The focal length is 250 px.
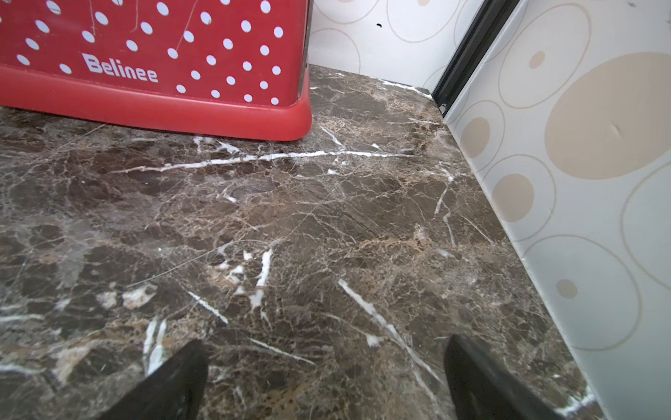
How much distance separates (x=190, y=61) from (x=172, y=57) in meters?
0.012

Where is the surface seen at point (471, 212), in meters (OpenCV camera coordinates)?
(0.137, 0.002, 0.257)

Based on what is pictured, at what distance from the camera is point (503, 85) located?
1.146 ft

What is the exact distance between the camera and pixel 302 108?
0.721 ft

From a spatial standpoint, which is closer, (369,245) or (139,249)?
(139,249)

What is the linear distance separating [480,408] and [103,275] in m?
0.195

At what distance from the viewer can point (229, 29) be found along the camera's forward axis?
16.0cm

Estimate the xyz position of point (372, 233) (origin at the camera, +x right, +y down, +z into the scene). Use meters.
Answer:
(0.031, 0.018, 0.210)

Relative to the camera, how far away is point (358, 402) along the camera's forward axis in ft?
0.465

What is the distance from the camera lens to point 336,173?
24.0 cm

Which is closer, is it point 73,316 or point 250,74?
point 73,316

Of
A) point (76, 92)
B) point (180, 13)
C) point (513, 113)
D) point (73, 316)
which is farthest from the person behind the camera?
point (513, 113)

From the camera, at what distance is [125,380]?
4.77 inches

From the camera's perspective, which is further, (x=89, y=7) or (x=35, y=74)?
(x=35, y=74)

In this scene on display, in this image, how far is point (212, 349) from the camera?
0.452 ft

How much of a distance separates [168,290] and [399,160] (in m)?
0.234

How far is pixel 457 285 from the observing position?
0.203 meters

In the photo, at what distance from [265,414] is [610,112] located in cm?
36.0

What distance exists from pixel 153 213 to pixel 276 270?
9.5 centimetres

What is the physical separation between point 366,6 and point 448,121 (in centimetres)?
22.1

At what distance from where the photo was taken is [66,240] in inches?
5.86

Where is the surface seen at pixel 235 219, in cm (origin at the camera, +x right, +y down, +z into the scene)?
(-7.6, 0.7, 18.6)

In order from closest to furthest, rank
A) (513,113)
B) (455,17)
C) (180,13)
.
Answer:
(180,13) → (513,113) → (455,17)
